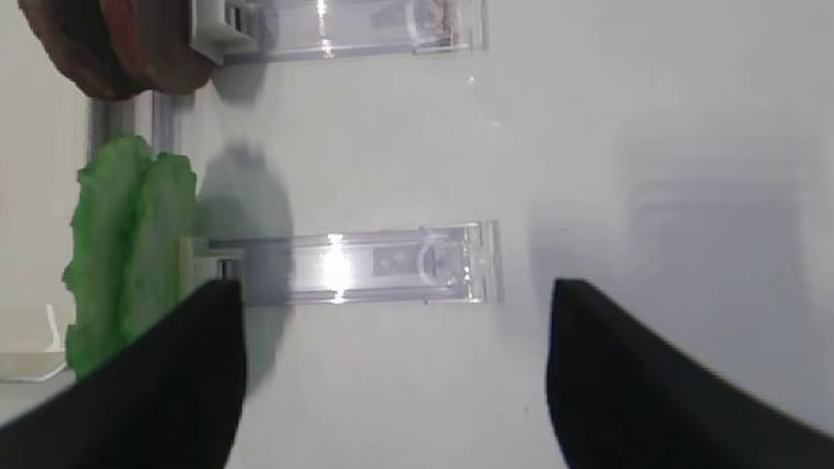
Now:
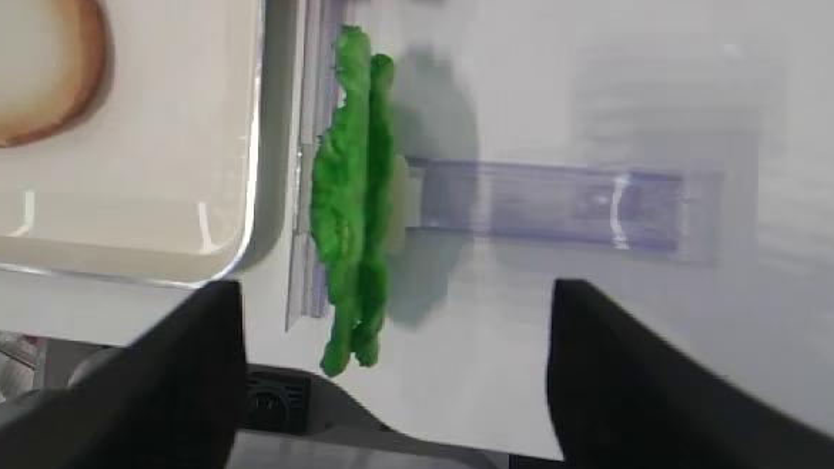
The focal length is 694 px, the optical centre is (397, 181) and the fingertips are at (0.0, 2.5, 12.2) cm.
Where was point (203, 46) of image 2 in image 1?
[52, 165]
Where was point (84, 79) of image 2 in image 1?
out of view
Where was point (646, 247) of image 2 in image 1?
[441, 294]
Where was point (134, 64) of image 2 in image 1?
out of view
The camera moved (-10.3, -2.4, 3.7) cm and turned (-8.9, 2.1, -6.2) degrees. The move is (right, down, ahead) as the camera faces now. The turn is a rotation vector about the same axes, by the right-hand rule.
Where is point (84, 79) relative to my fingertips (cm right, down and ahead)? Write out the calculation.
In image 1: out of view, so can't triangulate
Depth by eye ≈ 31.7 cm
Right of the camera = (x - centre x) · depth / focal length = (84 - 397) · 31.7 / 694 = -14.3 cm
Down from the camera = (y - centre y) · depth / focal length = (79 - 181) · 31.7 / 694 = -4.7 cm
Offset = (right, down, depth) - fingertips = (-14.3, -4.7, 31.7) - (0.0, 2.5, 12.2) = (-14.3, -7.2, 19.5) cm
Between the fingers? no
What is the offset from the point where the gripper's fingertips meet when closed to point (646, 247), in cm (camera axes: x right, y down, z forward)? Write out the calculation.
In image 1: (441, 294)
Lens distortion: small
Without the rotation = (441, 294) rotated by (8.9, -2.1, 6.2) degrees = (409, 188)
Shift in x = 409 - 646 = -237 px
Pixels from centre = 409 - 397 = 12 px
Depth = (focal length · move right - pixels from centre · move ahead) / shift = (694 · (-10.3) - 12 · 3.7) / (-237) = (-7148.2 - 44.4) / (-237) = -7192.6 / (-237) = 30.3 cm
Right of the camera = (x - centre x) · depth / focal length = (646 - 397) · 30.3 / 694 = 10.9 cm
Down from the camera = (y - centre y) · depth / focal length = (247 - 181) · 30.3 / 694 = 2.9 cm
Offset = (right, down, depth) - fingertips = (10.9, 2.9, 30.3) - (0.0, 2.5, 12.2) = (10.9, 0.4, 18.1) cm
Between the fingers? no
